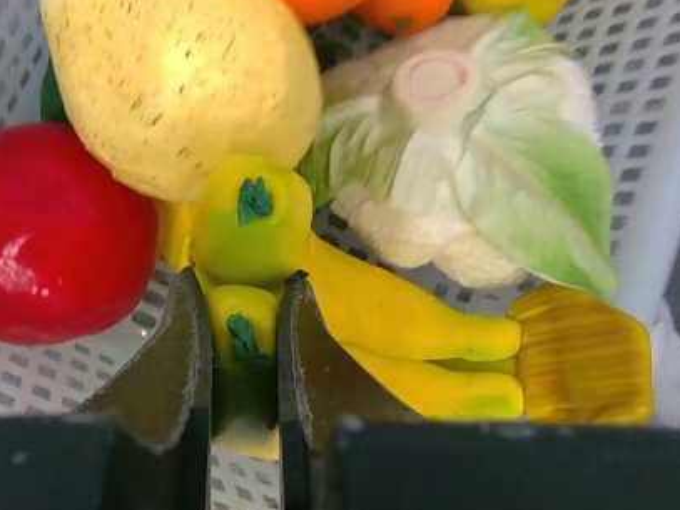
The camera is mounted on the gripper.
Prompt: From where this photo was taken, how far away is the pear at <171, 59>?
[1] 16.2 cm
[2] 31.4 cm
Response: 1

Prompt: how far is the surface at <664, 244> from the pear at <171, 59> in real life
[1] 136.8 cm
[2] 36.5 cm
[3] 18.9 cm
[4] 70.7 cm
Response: 3

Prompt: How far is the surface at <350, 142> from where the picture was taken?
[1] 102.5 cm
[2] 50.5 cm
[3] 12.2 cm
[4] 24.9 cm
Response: 4

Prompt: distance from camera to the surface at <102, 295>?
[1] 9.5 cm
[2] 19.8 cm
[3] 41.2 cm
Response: 2

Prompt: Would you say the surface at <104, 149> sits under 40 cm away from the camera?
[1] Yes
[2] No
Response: 1

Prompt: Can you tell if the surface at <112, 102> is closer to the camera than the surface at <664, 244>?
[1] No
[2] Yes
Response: 2

